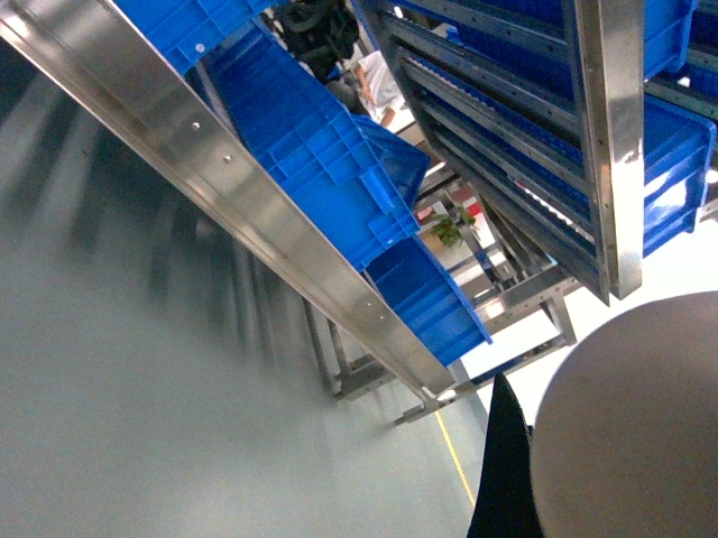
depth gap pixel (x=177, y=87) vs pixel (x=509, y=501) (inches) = 17.7
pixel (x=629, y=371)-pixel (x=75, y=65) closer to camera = pixel (x=629, y=371)
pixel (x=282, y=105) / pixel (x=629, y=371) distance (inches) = 30.7
